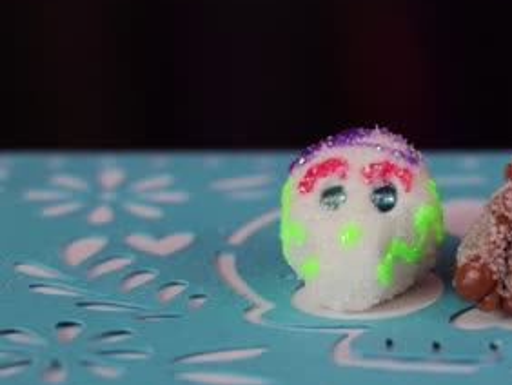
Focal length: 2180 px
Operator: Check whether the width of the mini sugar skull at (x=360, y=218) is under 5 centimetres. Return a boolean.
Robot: True
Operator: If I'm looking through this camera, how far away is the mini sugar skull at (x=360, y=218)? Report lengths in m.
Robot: 0.322 metres
